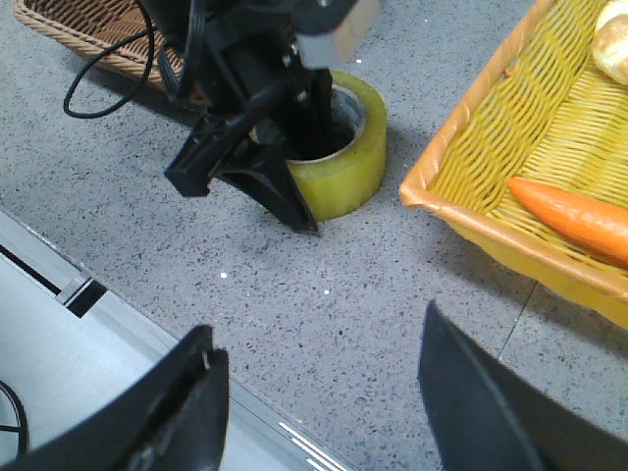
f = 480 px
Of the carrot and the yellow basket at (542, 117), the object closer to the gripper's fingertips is the carrot.
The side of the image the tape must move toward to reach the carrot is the right.
